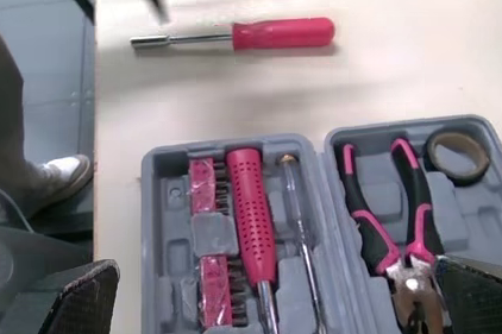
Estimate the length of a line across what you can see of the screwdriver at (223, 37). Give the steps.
True span ≈ 17.6 cm
Endpoints: (131, 43), (333, 31)
Span in the image = √((333 - 131)² + (43 - 31)²) = 202 px
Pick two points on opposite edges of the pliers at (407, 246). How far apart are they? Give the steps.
True span ≈ 4.9 cm
Endpoints: (363, 258), (439, 239)
Span in the image = √((439 - 363)² + (258 - 239)²) = 78 px
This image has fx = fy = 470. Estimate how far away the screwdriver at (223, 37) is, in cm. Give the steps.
Depth = focal length × true span / span in the image = 470 × 17.6 / 202 = 41.0 cm
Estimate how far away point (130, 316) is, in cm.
28.9
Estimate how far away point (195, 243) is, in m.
0.29
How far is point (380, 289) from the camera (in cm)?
27.5
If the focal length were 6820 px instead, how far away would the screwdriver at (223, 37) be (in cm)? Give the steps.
Depth = focal length × true span / span in the image = 6820 × 17.6 / 202 = 594.2 cm
